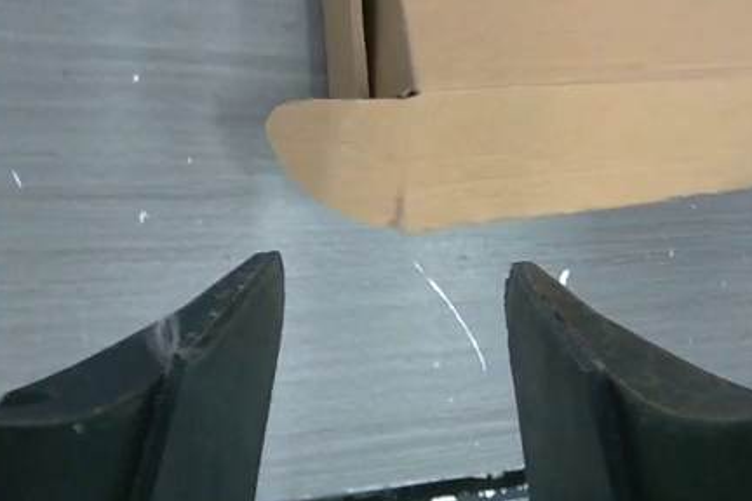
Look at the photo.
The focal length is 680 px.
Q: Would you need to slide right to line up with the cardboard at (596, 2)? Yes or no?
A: yes
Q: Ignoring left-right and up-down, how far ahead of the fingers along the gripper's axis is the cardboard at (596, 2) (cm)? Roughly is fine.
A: 17cm
